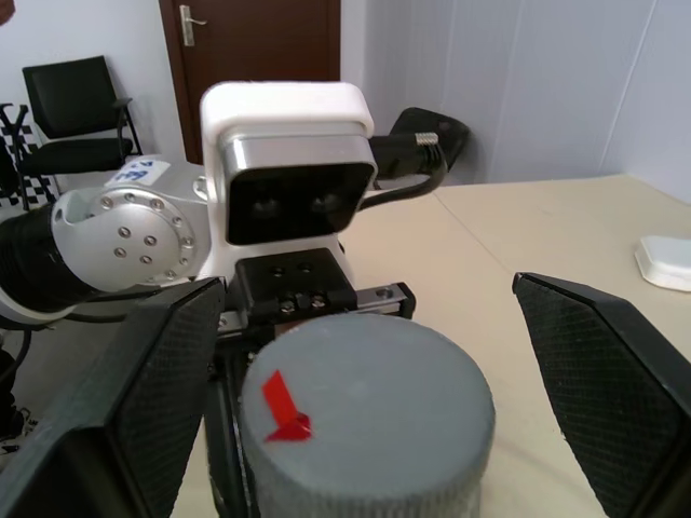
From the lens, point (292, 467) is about 6.5 cm away.
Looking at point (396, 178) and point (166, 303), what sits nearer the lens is point (166, 303).
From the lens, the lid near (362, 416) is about 7.2 cm away.
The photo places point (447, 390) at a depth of 7.8 cm.
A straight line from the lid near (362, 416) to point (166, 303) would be 4.0 cm long.
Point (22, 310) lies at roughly 22.8 cm from the camera.
